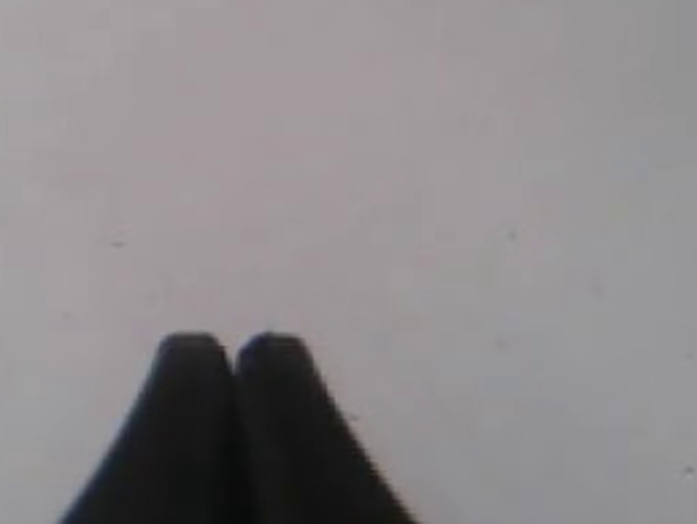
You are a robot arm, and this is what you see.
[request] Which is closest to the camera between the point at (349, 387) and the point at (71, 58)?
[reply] The point at (349, 387).
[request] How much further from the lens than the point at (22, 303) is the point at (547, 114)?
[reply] 5.2 centimetres.
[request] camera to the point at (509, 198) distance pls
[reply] 31.6 centimetres.
